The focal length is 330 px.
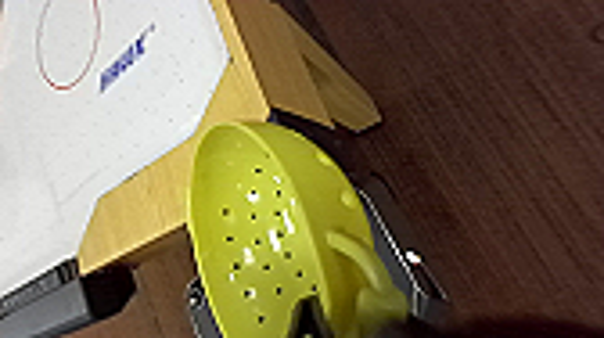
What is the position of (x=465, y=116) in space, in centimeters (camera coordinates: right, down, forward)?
(43.3, -13.7, 85.7)

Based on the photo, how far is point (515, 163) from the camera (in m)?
0.809

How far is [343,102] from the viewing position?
681 millimetres

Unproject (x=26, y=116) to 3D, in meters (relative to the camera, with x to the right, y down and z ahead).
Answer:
(-0.346, -0.066, 0.409)

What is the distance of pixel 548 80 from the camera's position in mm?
783

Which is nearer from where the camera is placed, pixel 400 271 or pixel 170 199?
pixel 170 199

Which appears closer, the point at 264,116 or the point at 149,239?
the point at 264,116

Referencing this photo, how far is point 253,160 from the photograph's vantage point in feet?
0.693

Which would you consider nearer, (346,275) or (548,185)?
(346,275)

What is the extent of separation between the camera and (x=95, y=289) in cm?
34.0

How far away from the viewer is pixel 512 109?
2.669 ft

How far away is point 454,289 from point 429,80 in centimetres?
57.0

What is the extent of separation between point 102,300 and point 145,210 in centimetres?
13.4

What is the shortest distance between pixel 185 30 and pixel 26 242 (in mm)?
333

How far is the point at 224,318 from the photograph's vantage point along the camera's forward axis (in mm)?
208

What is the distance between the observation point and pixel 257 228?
0.220 meters

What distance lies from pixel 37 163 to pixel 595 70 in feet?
3.540

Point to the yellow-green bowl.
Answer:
(264, 239)
